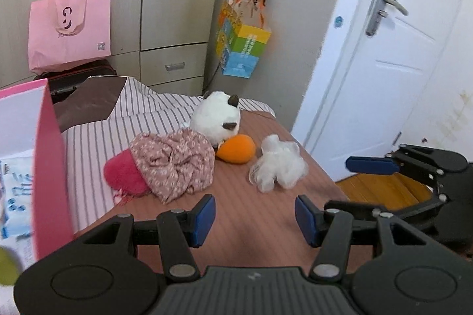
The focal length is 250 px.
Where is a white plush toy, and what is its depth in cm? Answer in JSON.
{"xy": [216, 118], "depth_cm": 33.1}
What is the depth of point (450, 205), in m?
0.146
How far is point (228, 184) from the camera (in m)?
0.317
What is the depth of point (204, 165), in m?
0.294
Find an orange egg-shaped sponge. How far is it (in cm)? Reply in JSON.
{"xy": [237, 149], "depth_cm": 33.1}
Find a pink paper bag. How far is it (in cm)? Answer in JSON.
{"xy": [69, 27], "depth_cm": 58.3}
